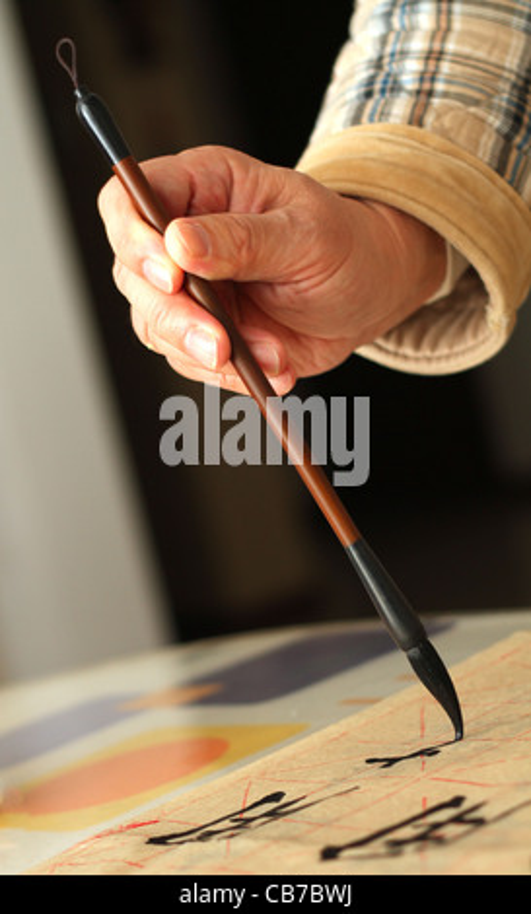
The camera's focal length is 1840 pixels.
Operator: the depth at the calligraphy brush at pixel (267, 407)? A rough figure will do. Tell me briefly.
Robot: Somewhere near 63cm.
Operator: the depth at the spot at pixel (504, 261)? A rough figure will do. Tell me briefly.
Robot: Somewhere near 78cm.
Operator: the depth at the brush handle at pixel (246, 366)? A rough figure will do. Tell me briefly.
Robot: Somewhere near 64cm.
